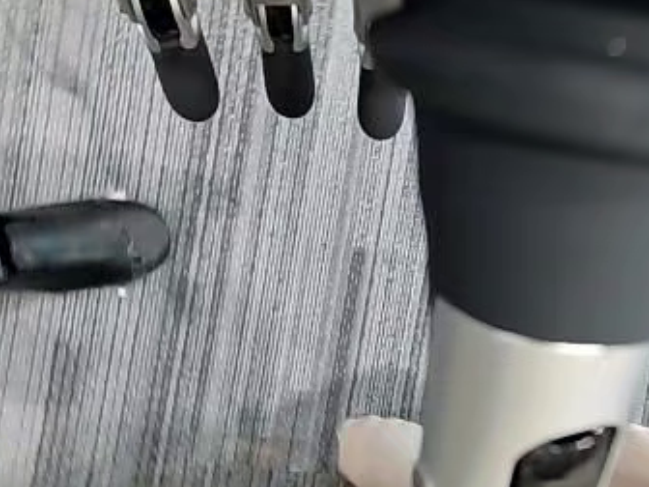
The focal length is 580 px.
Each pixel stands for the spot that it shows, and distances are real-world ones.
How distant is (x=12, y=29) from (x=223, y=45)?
0.18 meters

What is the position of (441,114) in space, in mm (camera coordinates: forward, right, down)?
(62, 12, -13)

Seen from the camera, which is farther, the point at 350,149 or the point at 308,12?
the point at 350,149

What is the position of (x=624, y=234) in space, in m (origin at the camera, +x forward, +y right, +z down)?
(0.059, 0.031, -0.001)

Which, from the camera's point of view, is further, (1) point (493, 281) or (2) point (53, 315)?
(2) point (53, 315)

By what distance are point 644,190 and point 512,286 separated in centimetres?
1.6

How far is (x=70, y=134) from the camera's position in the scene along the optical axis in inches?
21.94

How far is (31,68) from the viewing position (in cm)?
55.3

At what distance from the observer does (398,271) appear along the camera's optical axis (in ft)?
1.93

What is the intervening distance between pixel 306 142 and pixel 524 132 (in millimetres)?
533

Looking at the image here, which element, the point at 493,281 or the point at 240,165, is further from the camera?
the point at 240,165

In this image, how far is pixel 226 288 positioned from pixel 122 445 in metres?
0.18

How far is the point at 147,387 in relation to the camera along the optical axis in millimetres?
558

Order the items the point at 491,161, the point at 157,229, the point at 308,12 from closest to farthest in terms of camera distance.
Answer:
the point at 491,161
the point at 308,12
the point at 157,229

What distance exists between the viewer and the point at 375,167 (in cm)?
58.8

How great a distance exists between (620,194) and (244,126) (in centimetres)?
53.8

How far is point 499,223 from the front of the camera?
0.206ft

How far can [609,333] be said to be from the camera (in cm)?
6.4

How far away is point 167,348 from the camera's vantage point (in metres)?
0.56

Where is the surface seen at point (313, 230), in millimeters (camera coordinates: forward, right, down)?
(581, -10, -11)

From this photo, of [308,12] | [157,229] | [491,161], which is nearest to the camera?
[491,161]

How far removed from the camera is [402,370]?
1.913 ft
